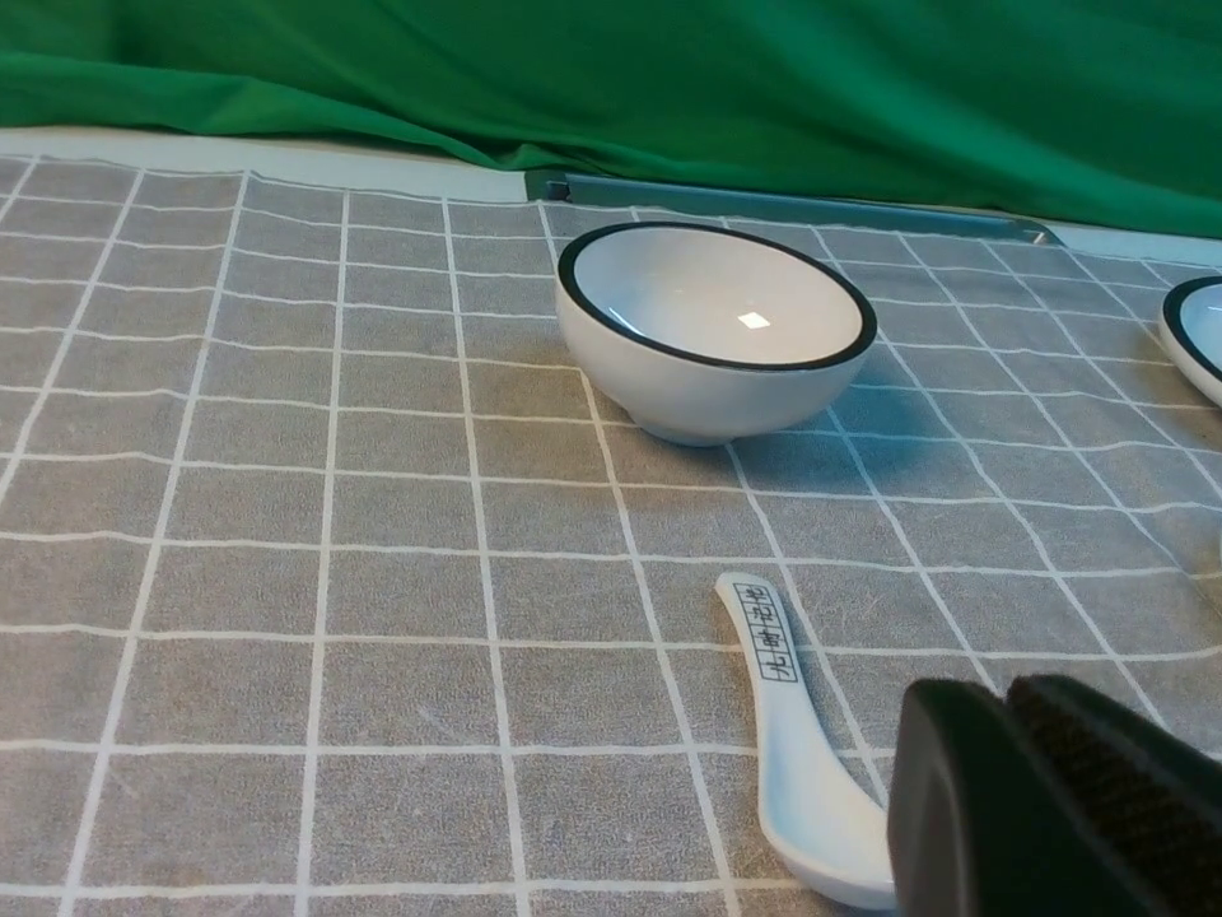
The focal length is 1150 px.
Prompt: Cutting the print down the middle and keeping only the left piece, would you still have most of the spoon seen at (x=822, y=817)?
Response: no

Prompt: Is the spoon seen at (x=822, y=817) neither left of the centre nor in the exact middle of the photo?
Response: yes

